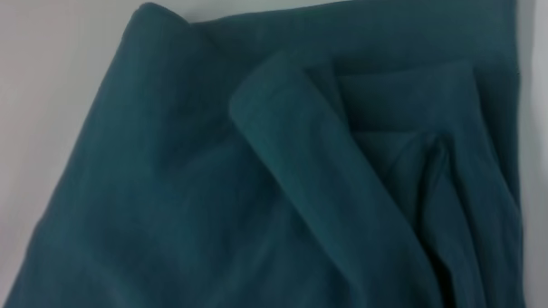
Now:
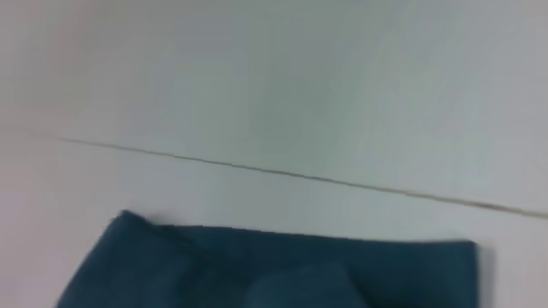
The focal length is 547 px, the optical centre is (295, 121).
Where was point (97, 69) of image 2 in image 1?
out of view
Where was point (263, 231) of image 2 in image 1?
[287, 8]
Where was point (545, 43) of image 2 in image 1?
out of view
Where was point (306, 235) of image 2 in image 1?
[331, 2]
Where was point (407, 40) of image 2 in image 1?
out of view
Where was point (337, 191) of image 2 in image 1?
out of view
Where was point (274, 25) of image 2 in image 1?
out of view
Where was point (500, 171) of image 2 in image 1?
out of view
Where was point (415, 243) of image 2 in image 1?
out of view
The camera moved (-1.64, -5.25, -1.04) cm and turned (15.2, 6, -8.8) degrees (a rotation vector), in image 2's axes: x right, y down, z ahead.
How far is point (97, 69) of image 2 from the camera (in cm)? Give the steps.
Same point in image 1: out of view, so can't triangulate
Depth ≈ 53.2 cm
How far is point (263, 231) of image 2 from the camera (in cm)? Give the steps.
Same point in image 1: (287, 8)
Lens distortion: small
Corrected for the turn = (287, 8) rotated by (-15.2, -6, 8.8) degrees = (236, 150)
Disparity in y = 150 − 231 = -81 px
Pixels from centre = 150 − 121 = 29 px
Depth = (focal length × move down − pixels from centre × move ahead) ÷ disparity = (547 × (-5.25) − 29 × (-1.04)) ÷ (-81) = (-2871.75 − (-30.16)) ÷ (-81) = -2841.59 ÷ (-81) = 35.1 cm
